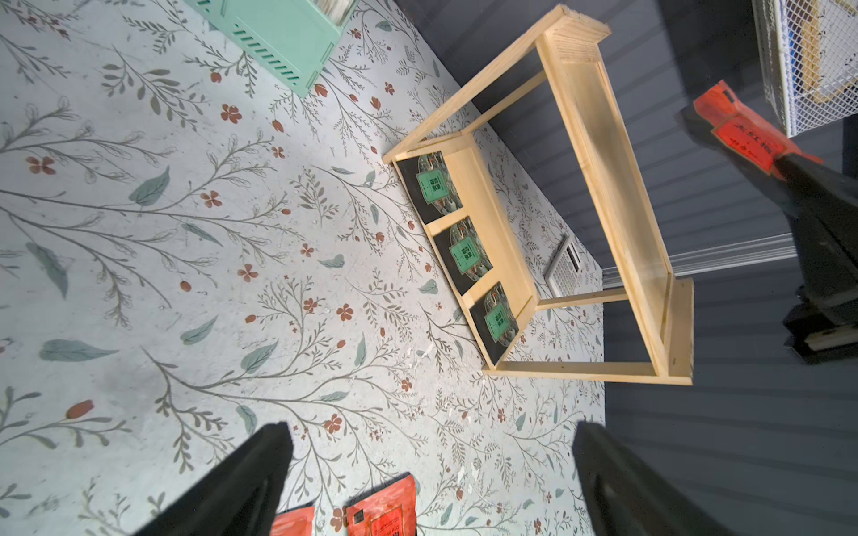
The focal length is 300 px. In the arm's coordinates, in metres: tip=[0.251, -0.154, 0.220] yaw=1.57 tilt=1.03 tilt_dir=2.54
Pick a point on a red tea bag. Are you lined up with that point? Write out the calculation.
Red tea bag: pixel (382, 514)
Going straight down, the gripper lands at: (247, 399)
Offset right in the picture ≈ 0.129 m
Offset up in the picture ≈ -0.102 m
Picture right, in the arm's axes = (cos(yaw), sin(yaw)) = (cos(1.57), sin(1.57)) = (0.001, 1.000)
Picture up, in the arm's axes = (-sin(yaw), cos(yaw)) = (-1.000, 0.001)
Move = offset right × picture right + offset up × picture up = 0.129 × (0.001, 1.000) + (-0.102) × (-1.000, 0.001) = (0.102, 0.129) m
New position = tip + move = (0.251, -0.154) + (0.102, 0.129) = (0.353, -0.025) m
Length of the move = √(0.102² + 0.129²) = 0.164 m
Lined up (within 0.02 m)? 0.164 ≥ 0.02, so no
